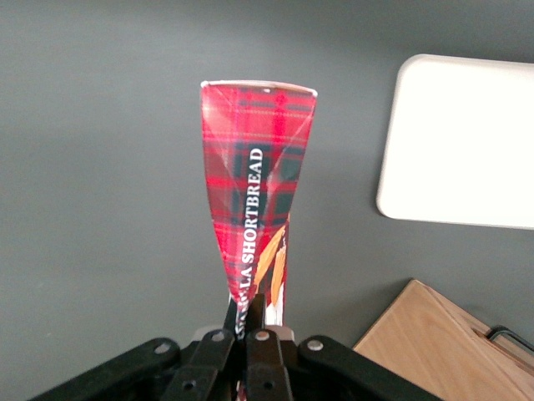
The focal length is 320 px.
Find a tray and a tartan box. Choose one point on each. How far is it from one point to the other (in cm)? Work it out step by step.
Tray: pixel (466, 142), depth ≈ 53.1 cm
Tartan box: pixel (254, 192), depth ≈ 11.2 cm
Gap across the image ≈ 34.6 cm
Depth gap = 53.1 − 11.2 = 41.9 cm
Distance = √(gap across the image² + depth gap²) = √(34.6² + 41.9²) = 54.3 cm
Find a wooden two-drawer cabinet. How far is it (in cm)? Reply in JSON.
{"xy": [434, 351], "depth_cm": 48.8}
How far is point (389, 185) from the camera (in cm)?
55.2
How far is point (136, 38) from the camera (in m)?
0.482
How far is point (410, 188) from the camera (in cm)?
55.5
